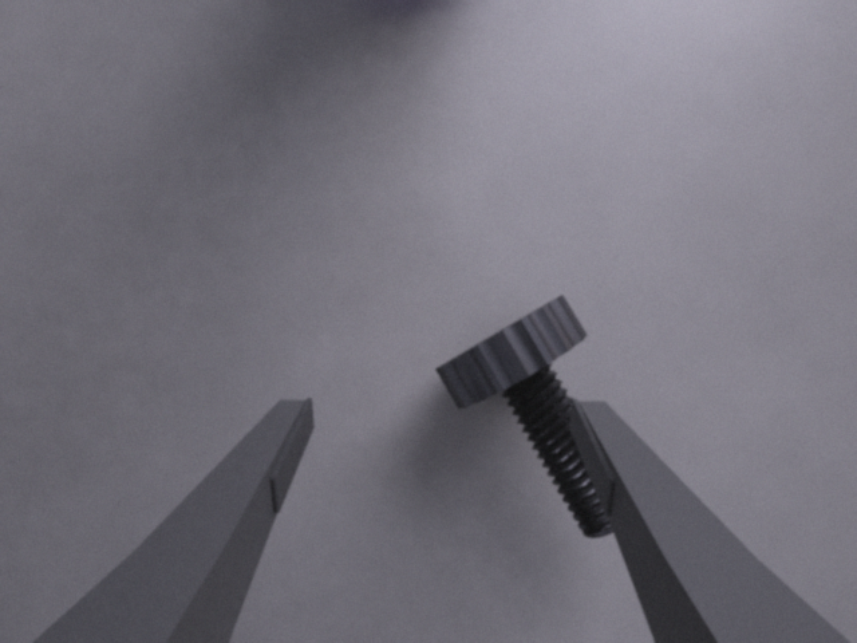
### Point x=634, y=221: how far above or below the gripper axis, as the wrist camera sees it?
2.9 cm up relative to the gripper axis.

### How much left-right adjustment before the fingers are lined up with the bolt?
2.9 cm right.

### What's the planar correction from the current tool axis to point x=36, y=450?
Roughly 14.6 cm left and 4.7 cm down.

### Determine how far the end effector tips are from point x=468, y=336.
Roughly 7.9 cm.

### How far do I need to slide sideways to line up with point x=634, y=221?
7.2 cm right to line up with point x=634, y=221.

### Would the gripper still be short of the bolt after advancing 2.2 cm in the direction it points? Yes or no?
Yes

